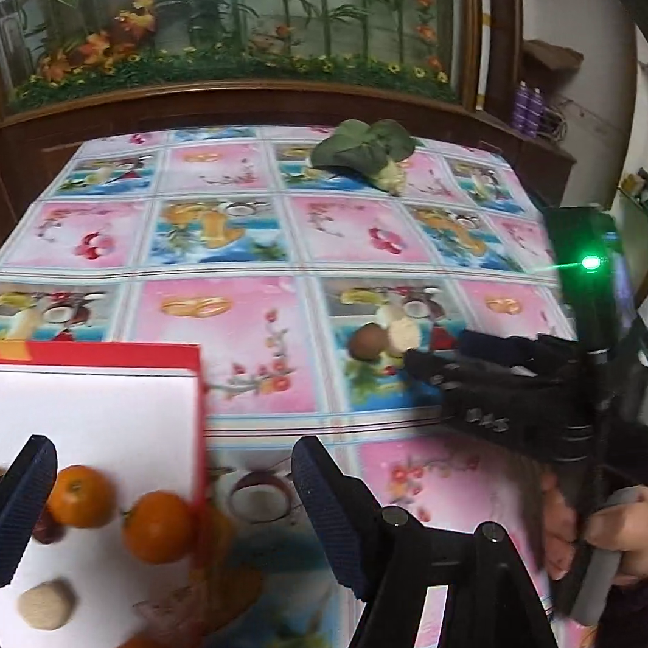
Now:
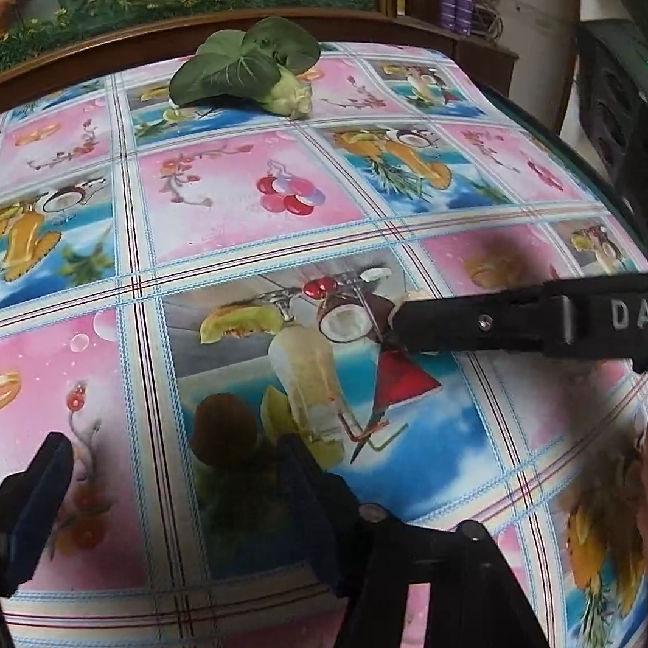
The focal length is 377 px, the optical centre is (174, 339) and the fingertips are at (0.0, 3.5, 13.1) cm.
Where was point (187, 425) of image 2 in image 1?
[337, 338]
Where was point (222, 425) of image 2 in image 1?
[367, 339]
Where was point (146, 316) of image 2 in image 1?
[311, 284]
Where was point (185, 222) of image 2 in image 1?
[328, 243]
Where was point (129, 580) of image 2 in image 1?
[305, 408]
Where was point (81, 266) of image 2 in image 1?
[264, 251]
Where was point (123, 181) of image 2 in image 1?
[282, 209]
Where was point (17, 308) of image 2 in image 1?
[221, 264]
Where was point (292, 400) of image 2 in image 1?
[390, 336]
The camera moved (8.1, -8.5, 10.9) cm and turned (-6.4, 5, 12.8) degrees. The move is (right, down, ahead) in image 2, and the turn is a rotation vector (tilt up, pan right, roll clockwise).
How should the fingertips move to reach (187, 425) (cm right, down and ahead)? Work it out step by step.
In image 1: (337, 338)
Lens distortion: small
Without the rotation = (337, 338) rotated by (6.4, -5, -12.8) degrees = (292, 265)
Shift in y = 265 - 425 = -160 px
Pixels from centre = 265 - 339 = -74 px
Depth = (focal length * move down - pixels from centre * move ahead) / shift = (377 * (-8.5) - (-74) * 10.9) / (-160) = (-3204.5 - (-806.6)) / (-160) = -2397.9 / (-160) = 15.0 cm
Right of the camera = (x - centre x) * depth / focal length = (187 - 174) * 15.0 / 377 = 0.5 cm
Down from the camera = (y - centre y) * depth / focal length = (425 - 339) * 15.0 / 377 = 3.4 cm
From the fingertips = (right, down, depth) - fingertips = (0.5, 3.4, 15.0) - (0.0, 3.5, 13.1) = (0.5, -0.1, 1.9) cm
Between the fingers? no
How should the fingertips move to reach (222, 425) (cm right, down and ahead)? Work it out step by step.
In image 1: (367, 339)
Lens distortion: large, but it mostly cancels out here
Without the rotation = (367, 339) rotated by (6.4, -5, -12.8) degrees = (320, 260)
Shift in y = 260 - 425 = -165 px
Pixels from centre = 260 - 339 = -79 px
Depth = (focal length * move down - pixels from centre * move ahead) / shift = (377 * (-8.5) - (-79) * 10.9) / (-165) = (-3204.5 - (-861.1)) / (-165) = -2343.4 / (-165) = 14.2 cm
Right of the camera = (x - centre x) * depth / focal length = (222 - 174) * 14.2 / 377 = 1.8 cm
Down from the camera = (y - centre y) * depth / focal length = (425 - 339) * 14.2 / 377 = 3.2 cm
From the fingertips = (right, down, depth) - fingertips = (1.8, 3.2, 14.2) - (0.0, 3.5, 13.1) = (1.8, -0.3, 1.1) cm
Between the fingers? maybe
